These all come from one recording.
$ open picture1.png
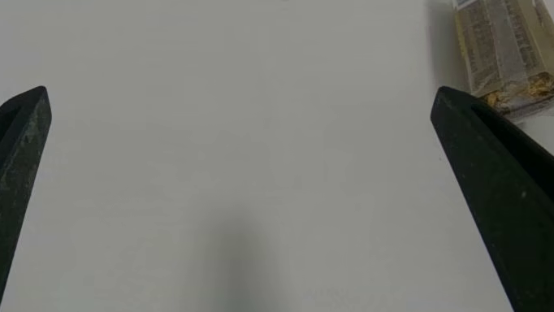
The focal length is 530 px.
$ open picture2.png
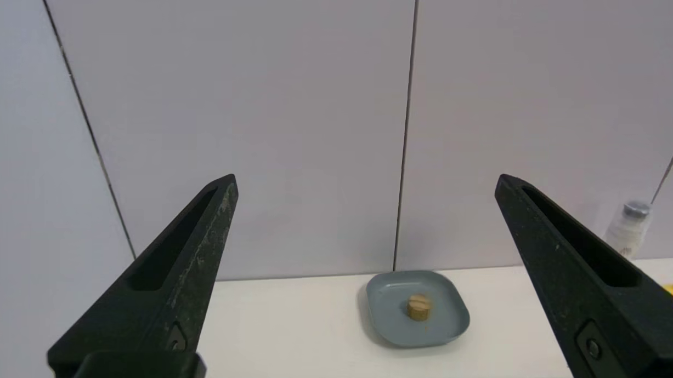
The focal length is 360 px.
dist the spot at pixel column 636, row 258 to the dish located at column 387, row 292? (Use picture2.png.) 444 mm.
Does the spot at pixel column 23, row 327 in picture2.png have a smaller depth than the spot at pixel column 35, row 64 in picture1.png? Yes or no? No.
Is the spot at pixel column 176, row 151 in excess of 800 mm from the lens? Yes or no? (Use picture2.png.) No.
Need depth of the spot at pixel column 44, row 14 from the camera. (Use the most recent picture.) 373 mm.
